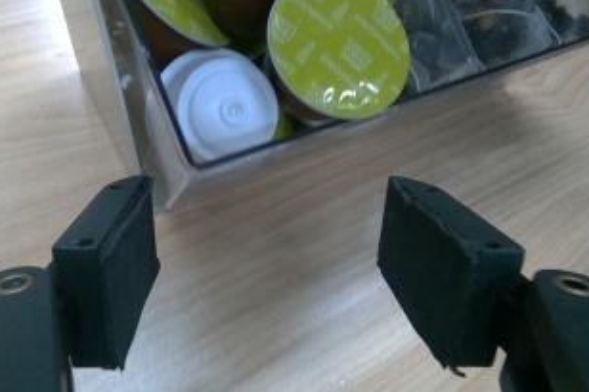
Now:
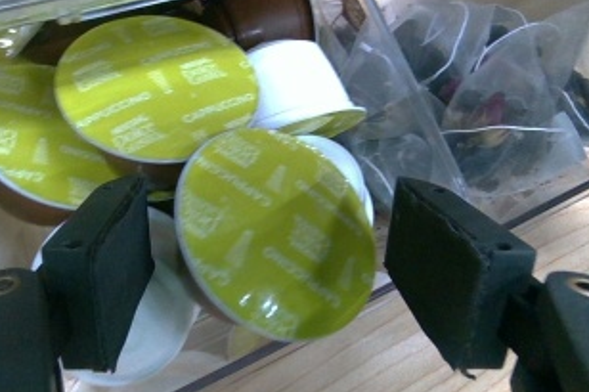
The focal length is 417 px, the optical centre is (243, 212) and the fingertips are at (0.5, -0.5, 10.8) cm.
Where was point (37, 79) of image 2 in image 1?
out of view
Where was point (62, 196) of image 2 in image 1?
[187, 29]
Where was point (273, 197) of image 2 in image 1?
[335, 23]
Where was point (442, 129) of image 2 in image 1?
[458, 15]
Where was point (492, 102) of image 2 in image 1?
out of view
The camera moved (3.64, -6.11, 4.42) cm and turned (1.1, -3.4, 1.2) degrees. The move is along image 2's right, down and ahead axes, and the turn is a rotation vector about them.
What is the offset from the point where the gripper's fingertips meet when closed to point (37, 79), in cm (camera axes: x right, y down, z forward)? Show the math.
In image 1: out of view, so can't triangulate
Estimated depth ≈ 12.7 cm
Right of the camera = (x - centre x) · depth / focal length = (37 - 243) · 12.7 / 417 = -6.3 cm
Down from the camera = (y - centre y) · depth / focal length = (79 - 212) · 12.7 / 417 = -4.1 cm
Offset = (right, down, depth) - fingertips = (-6.3, -4.1, 12.7) - (0.5, -0.5, 10.8) = (-6.8, -3.6, 1.9) cm
Between the fingers? no
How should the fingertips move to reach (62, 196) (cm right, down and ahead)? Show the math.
In image 1: (187, 29)
Lens distortion: small
Without the rotation = (187, 29) rotated by (-1.1, 3.4, -1.2) degrees = (209, 41)
Disparity in y = 41 - 196 = -155 px
Pixels from centre = 41 - 212 = -171 px
Depth = (focal length · move down - pixels from centre · move ahead) / disparity = (417 · (-6.11) - (-171) · 4.42) / (-155) = (-2547.87 - (-755.82)) / (-155) = -1792.05 / (-155) = 11.6 cm
Right of the camera = (x - centre x) · depth / focal length = (62 - 243) · 11.6 / 417 = -5.0 cm
Down from the camera = (y - centre y) · depth / focal length = (196 - 212) · 11.6 / 417 = -0.4 cm
Offset = (right, down, depth) - fingertips = (-5.0, -0.4, 11.6) - (0.5, -0.5, 10.8) = (-5.5, 0.1, 0.8) cm
Between the fingers? no
